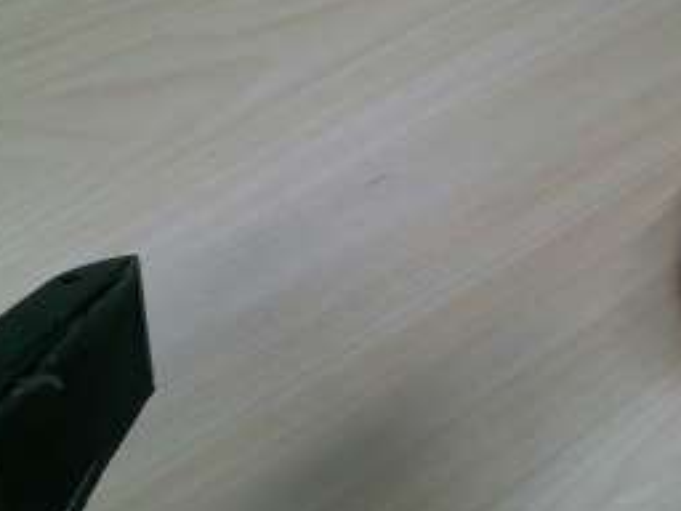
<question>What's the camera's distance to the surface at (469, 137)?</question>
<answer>0.190 meters.</answer>
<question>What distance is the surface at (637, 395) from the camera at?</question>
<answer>0.158 meters.</answer>
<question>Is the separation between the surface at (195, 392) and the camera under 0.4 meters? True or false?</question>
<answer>True.</answer>
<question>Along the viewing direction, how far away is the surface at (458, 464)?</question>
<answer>0.150 meters.</answer>
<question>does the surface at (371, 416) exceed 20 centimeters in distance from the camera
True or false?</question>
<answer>False.</answer>
